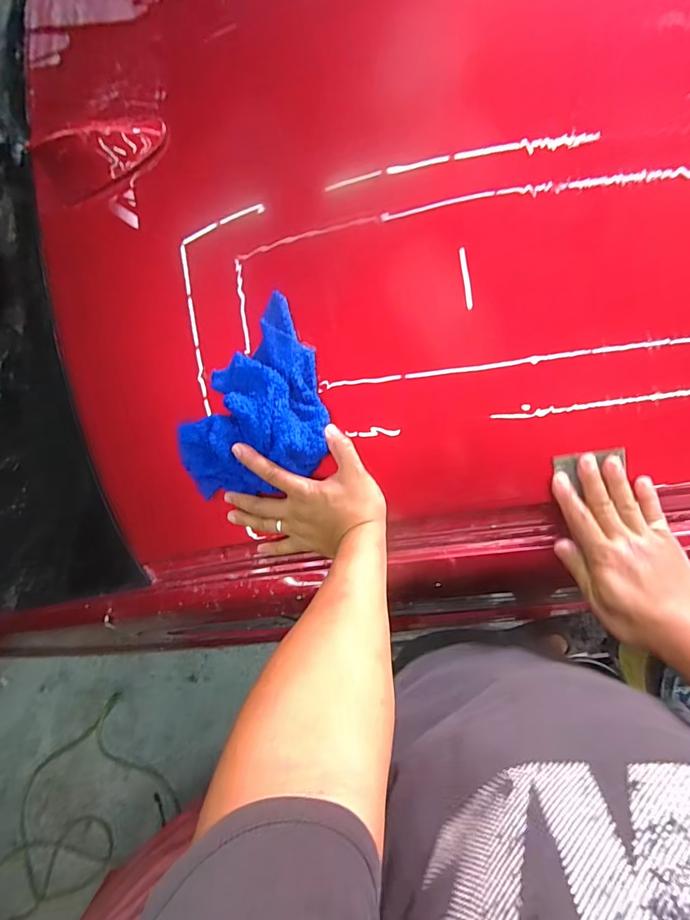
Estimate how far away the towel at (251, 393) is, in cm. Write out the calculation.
Edge pixels: (274, 291), (274, 495)
True span ≈ 22.2 cm
Span in pixels = 495 - 291 = 204 px
Focal length ≈ 430 px
Depth = focal length · true span / span in pixels = 430 · 22.2 / 204 = 46.8 cm
